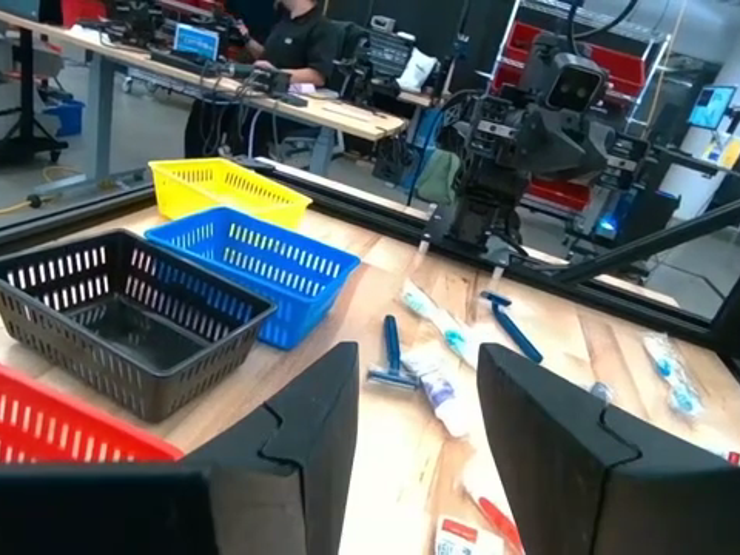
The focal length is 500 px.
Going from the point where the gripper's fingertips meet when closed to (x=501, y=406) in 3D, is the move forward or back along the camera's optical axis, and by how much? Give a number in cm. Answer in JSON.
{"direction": "back", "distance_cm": 2.1}

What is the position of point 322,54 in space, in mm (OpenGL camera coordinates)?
(-240, 1136, -2550)

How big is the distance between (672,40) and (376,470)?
176.00 inches

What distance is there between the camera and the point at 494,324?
549 millimetres

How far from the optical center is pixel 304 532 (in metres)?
0.063

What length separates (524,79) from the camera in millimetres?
559

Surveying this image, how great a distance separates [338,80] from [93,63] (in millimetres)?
1264

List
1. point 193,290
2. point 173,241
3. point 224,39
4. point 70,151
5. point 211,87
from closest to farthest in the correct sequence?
point 193,290
point 173,241
point 211,87
point 224,39
point 70,151

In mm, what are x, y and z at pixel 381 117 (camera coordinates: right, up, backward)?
(55, 756, -2372)

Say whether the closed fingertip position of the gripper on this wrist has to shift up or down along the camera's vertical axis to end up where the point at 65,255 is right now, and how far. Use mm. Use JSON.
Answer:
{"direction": "up", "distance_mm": 36}

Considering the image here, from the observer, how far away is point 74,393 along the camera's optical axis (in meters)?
0.304

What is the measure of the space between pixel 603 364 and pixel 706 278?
342.8 centimetres

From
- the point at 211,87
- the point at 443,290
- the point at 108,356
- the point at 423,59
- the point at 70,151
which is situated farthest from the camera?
the point at 423,59

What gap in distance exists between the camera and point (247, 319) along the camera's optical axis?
368 mm

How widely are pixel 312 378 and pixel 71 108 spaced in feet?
12.295

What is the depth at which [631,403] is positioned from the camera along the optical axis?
47.6 centimetres

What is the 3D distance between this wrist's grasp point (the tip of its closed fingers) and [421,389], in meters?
0.306

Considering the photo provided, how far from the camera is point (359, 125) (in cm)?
207.7

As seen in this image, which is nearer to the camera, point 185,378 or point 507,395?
point 507,395

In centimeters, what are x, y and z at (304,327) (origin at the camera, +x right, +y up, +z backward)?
(-5.3, -4.1, -40.5)

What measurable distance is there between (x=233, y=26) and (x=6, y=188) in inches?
54.93

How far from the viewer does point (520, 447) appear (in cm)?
8.2

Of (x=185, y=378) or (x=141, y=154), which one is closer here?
(x=185, y=378)

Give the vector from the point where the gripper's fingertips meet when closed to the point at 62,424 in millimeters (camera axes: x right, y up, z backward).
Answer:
(-152, -47, -118)

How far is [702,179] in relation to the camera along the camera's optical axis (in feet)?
11.246

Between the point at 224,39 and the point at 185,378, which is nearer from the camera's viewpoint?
the point at 185,378

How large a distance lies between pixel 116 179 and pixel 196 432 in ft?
9.778
